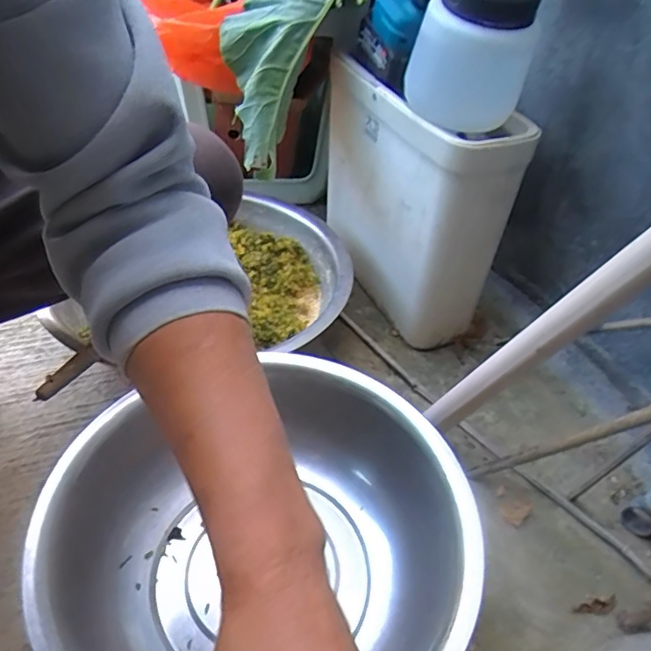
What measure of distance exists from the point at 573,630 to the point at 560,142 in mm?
557

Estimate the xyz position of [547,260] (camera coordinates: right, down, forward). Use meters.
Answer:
(0.301, -0.089, 0.729)

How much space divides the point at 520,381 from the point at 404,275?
0.217m

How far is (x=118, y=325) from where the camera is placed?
11.68 inches

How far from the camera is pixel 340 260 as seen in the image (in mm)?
749

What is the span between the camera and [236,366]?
0.912 ft

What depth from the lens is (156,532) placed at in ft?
1.749

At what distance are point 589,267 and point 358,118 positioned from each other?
0.361 metres

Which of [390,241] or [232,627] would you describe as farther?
[390,241]

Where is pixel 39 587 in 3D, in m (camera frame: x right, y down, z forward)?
(-0.204, 0.187, 0.383)

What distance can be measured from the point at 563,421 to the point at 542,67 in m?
0.468

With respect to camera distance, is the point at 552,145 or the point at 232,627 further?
the point at 552,145

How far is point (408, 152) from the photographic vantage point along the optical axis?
0.637 meters

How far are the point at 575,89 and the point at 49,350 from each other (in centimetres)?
75.4

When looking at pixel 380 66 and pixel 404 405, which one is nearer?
pixel 404 405

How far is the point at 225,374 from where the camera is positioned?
27.0cm

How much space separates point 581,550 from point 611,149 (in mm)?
445

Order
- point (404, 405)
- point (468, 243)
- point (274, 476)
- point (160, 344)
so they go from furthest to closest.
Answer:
point (468, 243) → point (404, 405) → point (160, 344) → point (274, 476)

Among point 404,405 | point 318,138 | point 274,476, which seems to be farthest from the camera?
point 318,138

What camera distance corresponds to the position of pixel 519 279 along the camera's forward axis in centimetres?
79.4

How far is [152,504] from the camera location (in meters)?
0.551

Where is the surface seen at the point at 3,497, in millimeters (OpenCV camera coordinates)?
(-334, 179, 556)

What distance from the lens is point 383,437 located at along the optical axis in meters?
0.543
